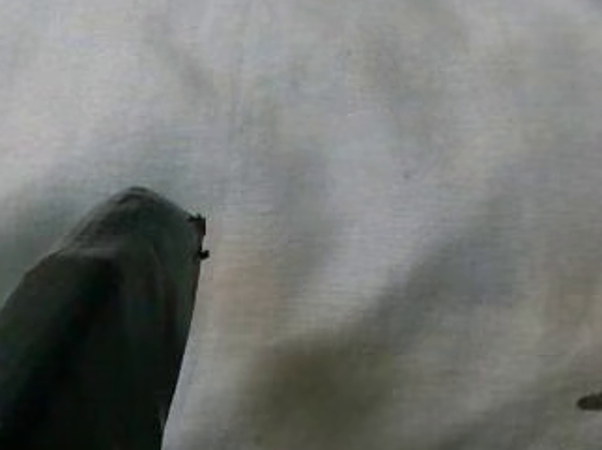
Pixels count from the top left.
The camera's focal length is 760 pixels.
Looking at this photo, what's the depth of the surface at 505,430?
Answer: 5.3 inches or so.
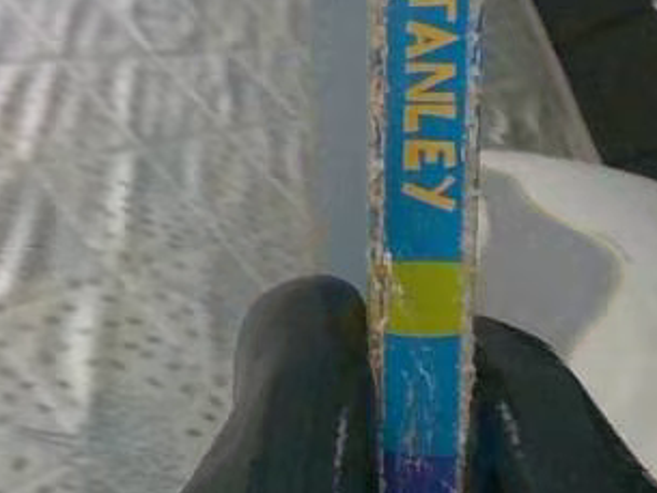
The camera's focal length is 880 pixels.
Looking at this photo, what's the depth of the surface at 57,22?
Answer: 28.3 inches or so.
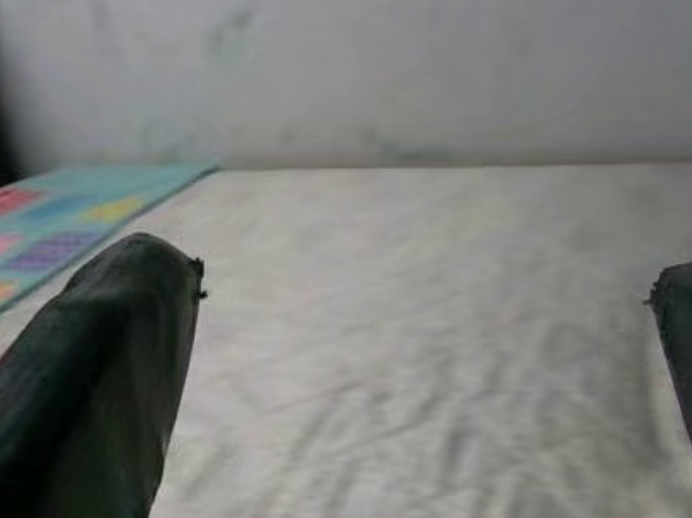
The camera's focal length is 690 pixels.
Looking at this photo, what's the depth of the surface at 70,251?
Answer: 48.5 inches or so.
